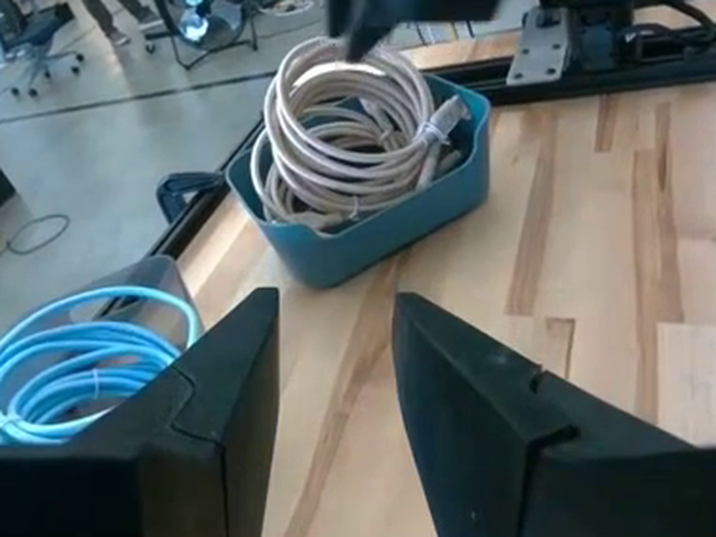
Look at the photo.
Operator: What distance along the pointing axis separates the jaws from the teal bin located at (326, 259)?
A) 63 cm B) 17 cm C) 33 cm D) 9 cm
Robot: C
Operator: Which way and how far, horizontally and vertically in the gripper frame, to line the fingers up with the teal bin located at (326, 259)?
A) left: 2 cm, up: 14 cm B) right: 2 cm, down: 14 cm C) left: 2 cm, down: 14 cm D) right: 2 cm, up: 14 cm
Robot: B
